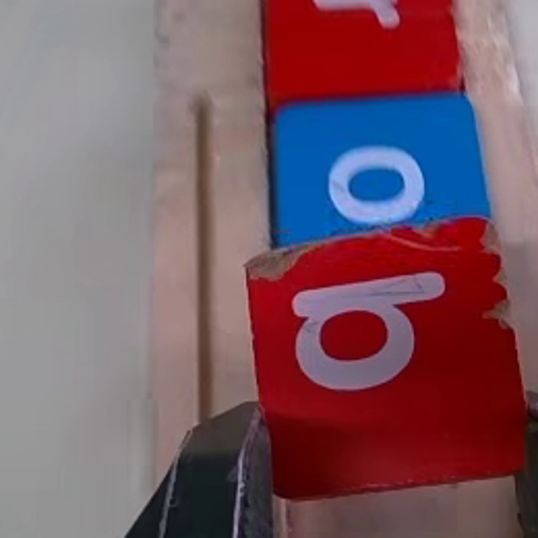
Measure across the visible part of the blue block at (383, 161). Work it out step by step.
Physical size ≈ 3.1 cm
Edges: (274, 177), (479, 147)
Size in pixels = √((479 - 274)² + (177 - 147)²) = 207 px
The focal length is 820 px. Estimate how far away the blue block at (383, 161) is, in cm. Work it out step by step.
Distance = focal length · physical size / size in pixels = 820 · 3.1 / 207 = 12.3 cm
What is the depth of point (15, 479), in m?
0.12
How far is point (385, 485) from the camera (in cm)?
9.2
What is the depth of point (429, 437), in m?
0.09
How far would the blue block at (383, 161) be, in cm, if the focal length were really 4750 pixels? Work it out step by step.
Distance = focal length · physical size / size in pixels = 4750 · 3.1 / 207 = 71.1 cm
